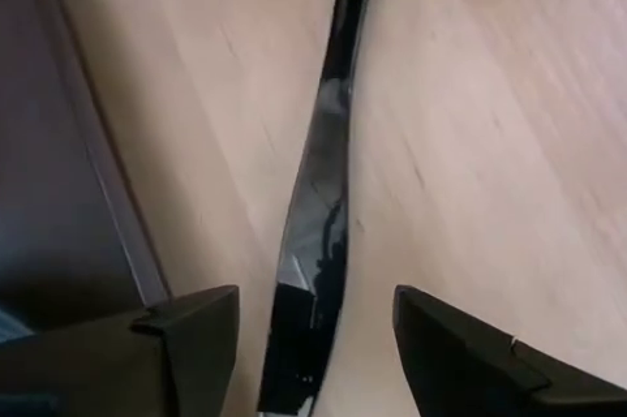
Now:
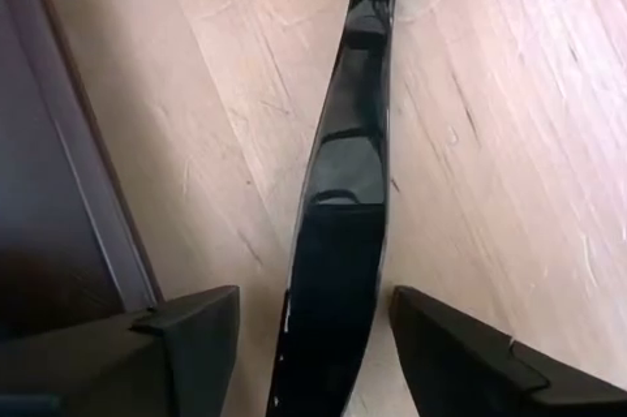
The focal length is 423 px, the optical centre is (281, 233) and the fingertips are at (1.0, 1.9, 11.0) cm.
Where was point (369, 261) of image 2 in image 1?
[336, 284]
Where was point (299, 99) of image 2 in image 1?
[283, 161]
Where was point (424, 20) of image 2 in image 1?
[380, 98]
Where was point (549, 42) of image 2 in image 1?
[477, 114]
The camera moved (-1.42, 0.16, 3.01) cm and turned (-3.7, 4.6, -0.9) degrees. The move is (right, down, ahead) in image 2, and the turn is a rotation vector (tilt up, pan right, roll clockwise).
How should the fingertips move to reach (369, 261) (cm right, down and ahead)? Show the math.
Match in image 1: (336, 284)
Lens distortion: small
Without the rotation = (336, 284) rotated by (3.7, -4.6, 0.9) degrees = (301, 257)
Shift in x = 301 - 369 = -68 px
Pixels from centre = 301 - 281 = 20 px
Depth = (focal length · move right - pixels from centre · move ahead) / shift = (423 · (-1.42) - 20 · 3.01) / (-68) = (-600.66 - 60.2) / (-68) = -660.86 / (-68) = 9.7 cm
Right of the camera = (x - centre x) · depth / focal length = (369 - 281) · 9.7 / 423 = 2.0 cm
Down from the camera = (y - centre y) · depth / focal length = (261 - 233) · 9.7 / 423 = 0.6 cm
Offset = (right, down, depth) - fingertips = (2.0, 0.6, 9.7) - (1.0, 1.9, 11.0) = (1.0, -1.3, -1.3) cm
Is that point where the fingertips would close? maybe
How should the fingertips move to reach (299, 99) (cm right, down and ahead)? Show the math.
Match in image 1: (283, 161)
Lens distortion: small
Without the rotation = (283, 161) rotated by (3.7, -4.6, 0.9) degrees = (250, 132)
Shift in x = 250 - 299 = -49 px
Pixels from centre = 250 - 281 = -31 px
Depth = (focal length · move right - pixels from centre · move ahead) / shift = (423 · (-1.42) - (-31) · 3.01) / (-49) = (-600.66 - (-93.31)) / (-49) = -507.35 / (-49) = 10.4 cm
Right of the camera = (x - centre x) · depth / focal length = (299 - 281) · 10.4 / 423 = 0.4 cm
Down from the camera = (y - centre y) · depth / focal length = (99 - 233) · 10.4 / 423 = -3.3 cm
Offset = (right, down, depth) - fingertips = (0.4, -3.3, 10.4) - (1.0, 1.9, 11.0) = (-0.6, -5.2, -0.6) cm
Is that point where the fingertips would close? no
